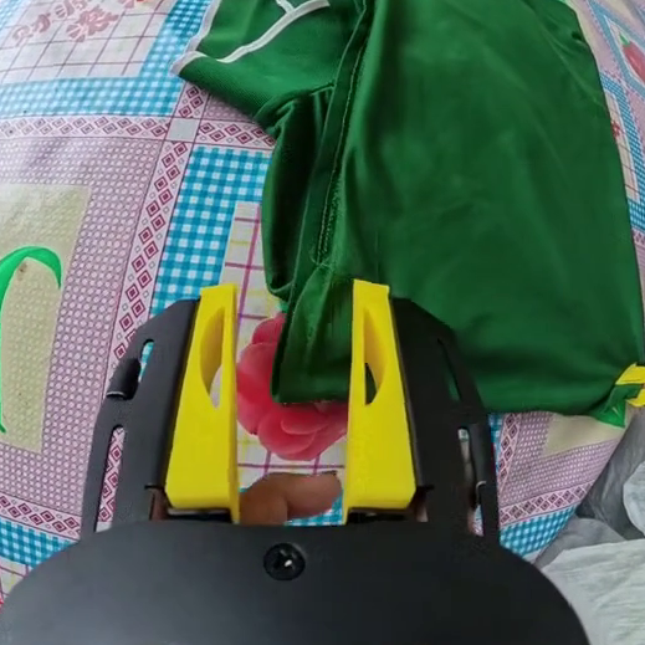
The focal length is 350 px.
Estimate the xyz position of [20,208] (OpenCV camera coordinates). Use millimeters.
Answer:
(-214, -78, 182)

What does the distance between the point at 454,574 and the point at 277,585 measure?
29 mm

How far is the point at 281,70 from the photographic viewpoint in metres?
0.227

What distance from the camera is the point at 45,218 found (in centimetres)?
18.7

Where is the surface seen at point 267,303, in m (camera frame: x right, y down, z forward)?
(-0.034, -0.011, 0.213)

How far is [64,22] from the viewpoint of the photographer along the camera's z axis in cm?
19.1

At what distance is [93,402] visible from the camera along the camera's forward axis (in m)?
0.187

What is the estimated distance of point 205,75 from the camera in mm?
212

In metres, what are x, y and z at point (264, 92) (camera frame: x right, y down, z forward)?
(-0.040, -0.166, 0.218)

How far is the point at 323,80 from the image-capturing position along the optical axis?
22.9 cm

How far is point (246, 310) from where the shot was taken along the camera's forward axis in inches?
8.24

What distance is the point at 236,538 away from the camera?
2.03 inches

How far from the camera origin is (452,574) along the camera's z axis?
0.048 meters
